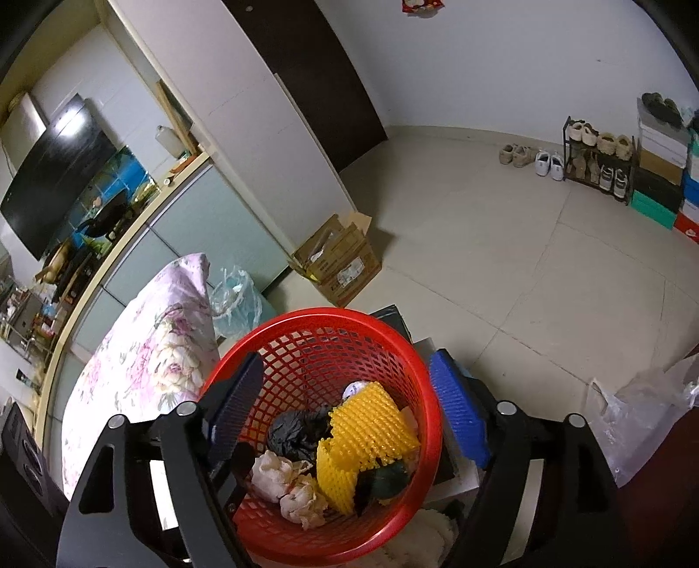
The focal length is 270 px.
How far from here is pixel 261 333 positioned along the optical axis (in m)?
0.232

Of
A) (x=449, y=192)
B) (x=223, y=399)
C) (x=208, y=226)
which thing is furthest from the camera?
(x=449, y=192)

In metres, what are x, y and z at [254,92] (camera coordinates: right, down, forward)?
(-0.306, -0.641, 0.680)

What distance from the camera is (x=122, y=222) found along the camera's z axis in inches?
38.18

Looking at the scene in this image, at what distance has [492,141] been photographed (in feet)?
4.543

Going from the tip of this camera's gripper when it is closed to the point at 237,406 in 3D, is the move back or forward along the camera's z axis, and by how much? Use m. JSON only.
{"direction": "back", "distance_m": 0.045}

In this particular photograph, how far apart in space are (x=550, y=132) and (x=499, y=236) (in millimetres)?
837

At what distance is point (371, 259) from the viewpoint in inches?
42.75

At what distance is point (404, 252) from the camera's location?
45.39 inches

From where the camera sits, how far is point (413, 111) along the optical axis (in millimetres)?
1676

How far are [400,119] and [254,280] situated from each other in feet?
5.508

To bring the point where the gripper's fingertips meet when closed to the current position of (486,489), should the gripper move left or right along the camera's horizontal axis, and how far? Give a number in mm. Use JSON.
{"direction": "right", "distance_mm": 31}

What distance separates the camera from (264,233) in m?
1.222

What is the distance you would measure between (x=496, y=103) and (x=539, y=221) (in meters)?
0.833

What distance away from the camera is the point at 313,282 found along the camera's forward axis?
1033mm

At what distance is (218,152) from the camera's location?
735mm

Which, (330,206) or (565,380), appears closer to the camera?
(565,380)

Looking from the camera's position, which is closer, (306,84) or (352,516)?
(352,516)

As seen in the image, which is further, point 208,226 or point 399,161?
point 399,161

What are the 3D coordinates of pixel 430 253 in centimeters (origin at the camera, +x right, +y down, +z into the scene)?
(34.9, -14.1, 108.5)

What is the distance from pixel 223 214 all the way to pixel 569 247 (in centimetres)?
145.3

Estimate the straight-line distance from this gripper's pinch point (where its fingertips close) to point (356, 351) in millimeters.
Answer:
105

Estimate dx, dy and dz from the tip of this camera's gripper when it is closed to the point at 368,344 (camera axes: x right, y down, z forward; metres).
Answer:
(0.016, 0.009, 0.082)

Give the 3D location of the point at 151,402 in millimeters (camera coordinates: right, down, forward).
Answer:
(-217, 128, 218)

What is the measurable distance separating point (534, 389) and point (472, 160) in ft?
4.309

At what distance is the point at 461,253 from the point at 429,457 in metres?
1.012

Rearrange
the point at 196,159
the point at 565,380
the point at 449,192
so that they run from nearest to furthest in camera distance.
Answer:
the point at 565,380
the point at 196,159
the point at 449,192
